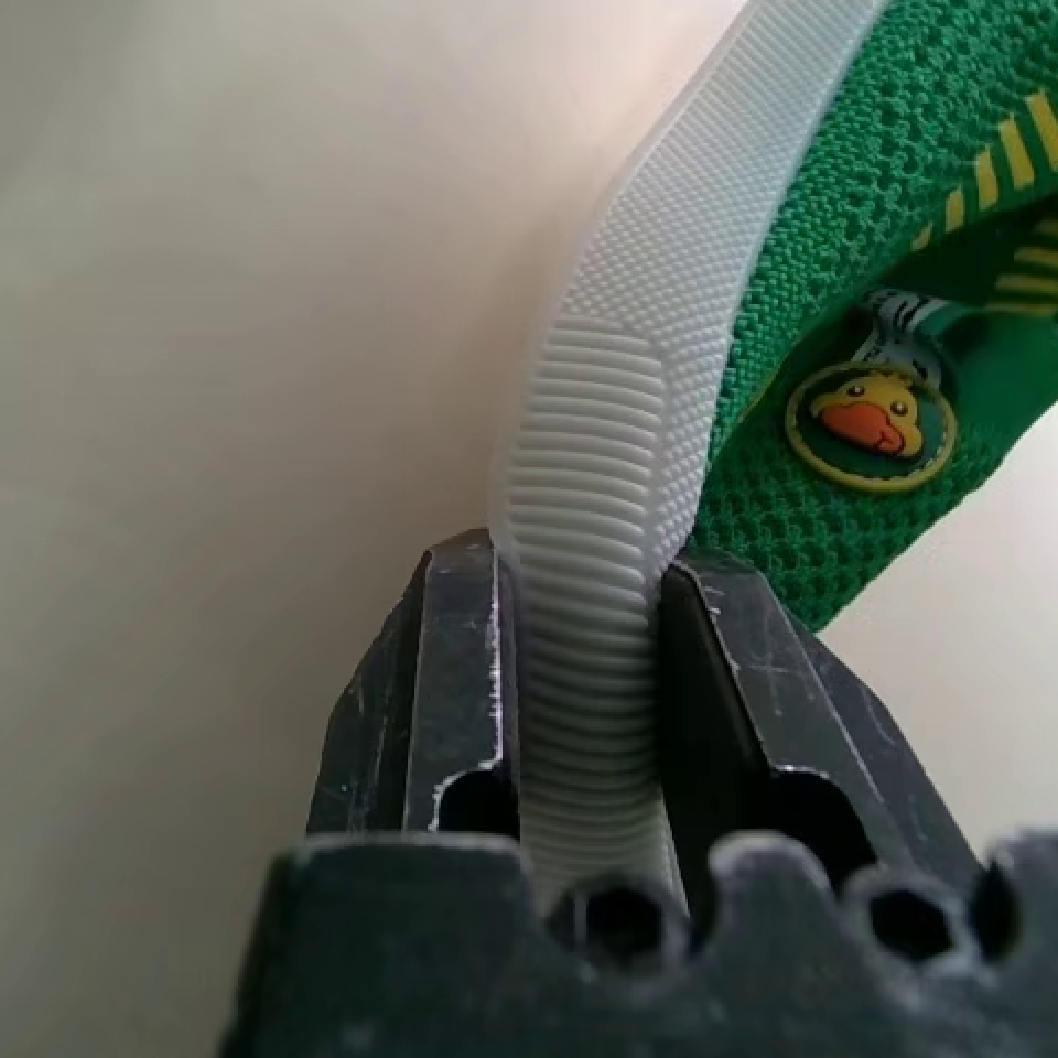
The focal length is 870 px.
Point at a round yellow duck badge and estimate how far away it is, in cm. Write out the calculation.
Pixel: (865, 424)
Endpoints: (786, 416), (954, 440)
Apparent span = √((954 - 786)² + (440 - 416)²) = 170 px
True span ≈ 2.6 cm
Distance = focal length · true span / apparent span = 870 · 2.6 / 170 = 13.3 cm
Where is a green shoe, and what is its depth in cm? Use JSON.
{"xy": [821, 408], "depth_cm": 13.3}
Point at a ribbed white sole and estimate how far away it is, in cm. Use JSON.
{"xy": [600, 468], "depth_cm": 8.4}
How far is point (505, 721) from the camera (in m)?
0.065
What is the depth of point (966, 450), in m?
0.132
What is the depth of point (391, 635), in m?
0.076
